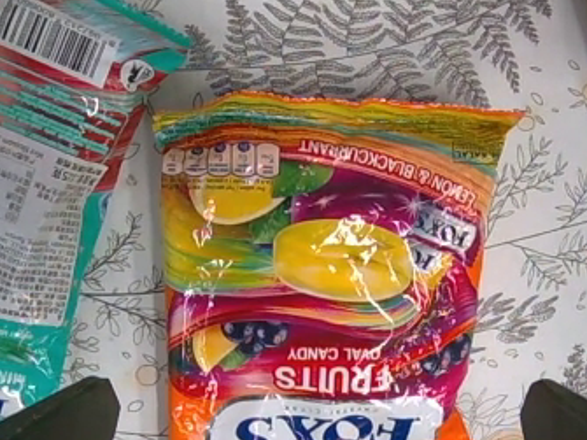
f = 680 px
1. Please report the distance between the lens and point 186,379. Use cm. Return JSON.
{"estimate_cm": 25.4}
2. Please report the distance between the lens and point 219,237. Use cm. Return JSON.
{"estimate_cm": 24.6}
3. Please report the distance between the lens and point 565,351. Use cm. Return JSON.
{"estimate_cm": 31.1}
4. Please report the distance between the lens and point 389,162. Use cm. Return JSON.
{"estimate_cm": 25.1}
5. Please report the distance between the lens and point 88,114. Use cm. Return JSON.
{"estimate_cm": 22.6}
